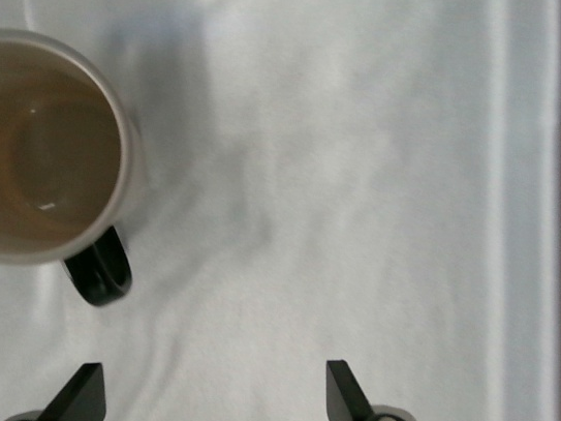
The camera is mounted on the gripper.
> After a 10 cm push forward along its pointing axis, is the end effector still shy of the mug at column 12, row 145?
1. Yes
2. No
2. No
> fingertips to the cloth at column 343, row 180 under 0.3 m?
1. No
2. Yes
2. Yes
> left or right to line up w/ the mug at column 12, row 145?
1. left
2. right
1. left
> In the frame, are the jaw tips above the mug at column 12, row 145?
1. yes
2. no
2. no
